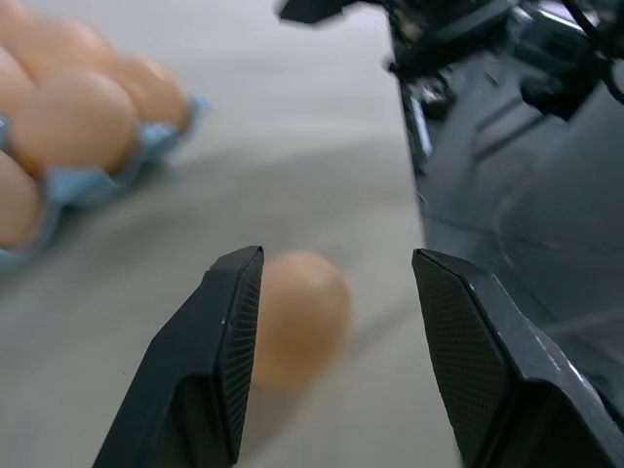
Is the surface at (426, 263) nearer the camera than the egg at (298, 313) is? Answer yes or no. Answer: yes
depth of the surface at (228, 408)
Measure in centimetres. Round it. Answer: 6
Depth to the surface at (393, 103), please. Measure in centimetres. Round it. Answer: 33
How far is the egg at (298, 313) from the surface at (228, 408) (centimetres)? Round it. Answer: 6
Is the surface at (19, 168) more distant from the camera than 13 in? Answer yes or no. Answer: no
